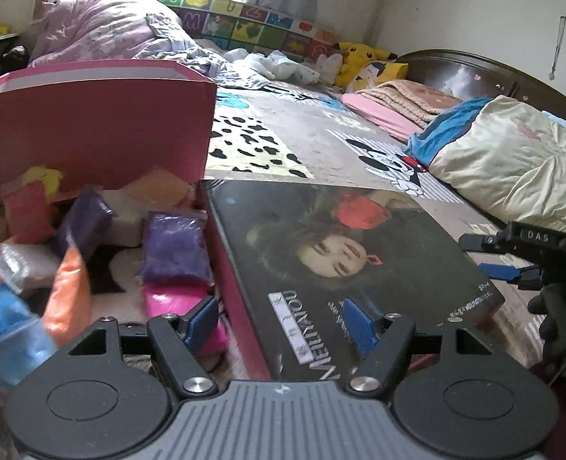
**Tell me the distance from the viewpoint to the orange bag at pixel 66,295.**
The orange bag at pixel 66,295 sits about 0.11m away.

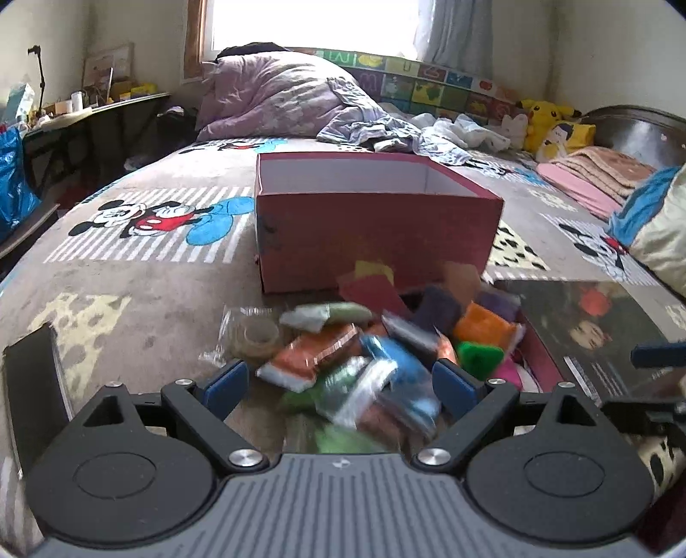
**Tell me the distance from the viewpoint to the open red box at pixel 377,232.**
The open red box at pixel 377,232 sits about 0.31m away.

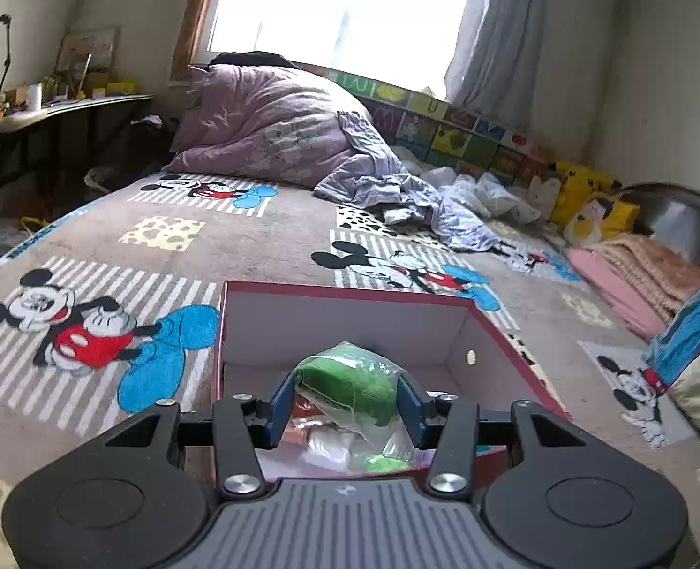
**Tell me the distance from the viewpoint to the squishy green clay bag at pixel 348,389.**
The squishy green clay bag at pixel 348,389 sits about 0.14m away.

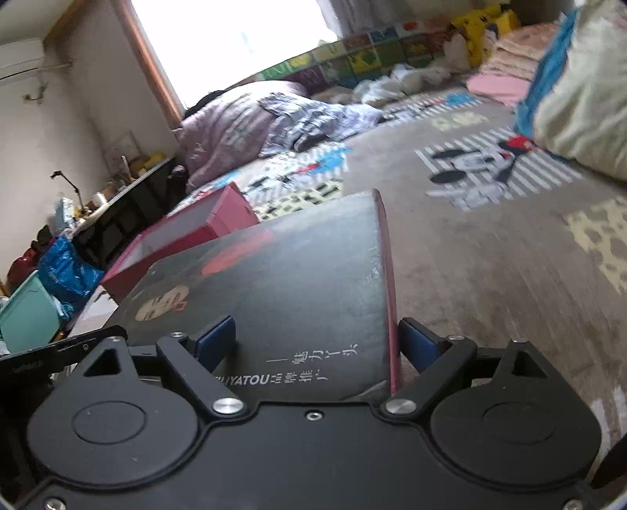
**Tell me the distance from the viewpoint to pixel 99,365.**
Pixel 99,365 sits about 0.07m away.

